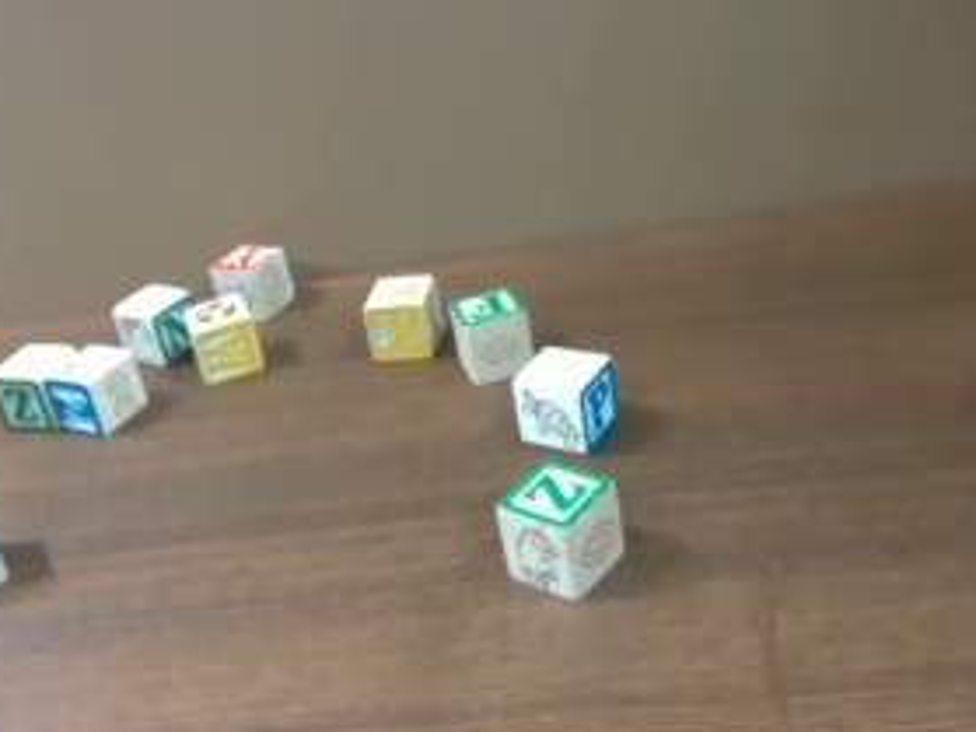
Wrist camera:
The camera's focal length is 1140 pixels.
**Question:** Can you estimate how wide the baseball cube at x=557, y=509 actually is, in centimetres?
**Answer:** 4.0

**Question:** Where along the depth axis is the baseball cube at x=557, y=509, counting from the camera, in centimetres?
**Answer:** 37.0

